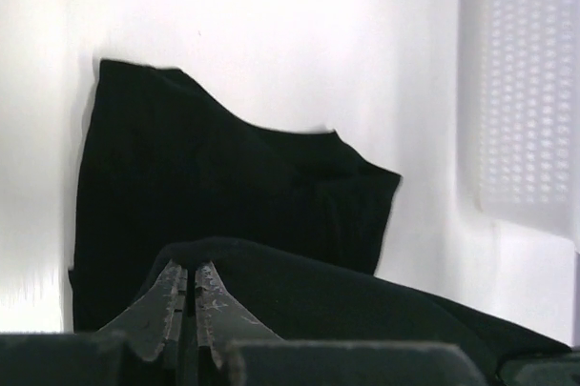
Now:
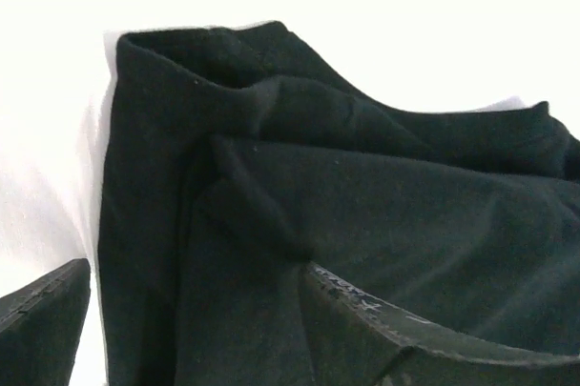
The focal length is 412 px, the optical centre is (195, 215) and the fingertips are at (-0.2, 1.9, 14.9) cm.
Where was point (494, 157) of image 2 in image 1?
[312, 161]
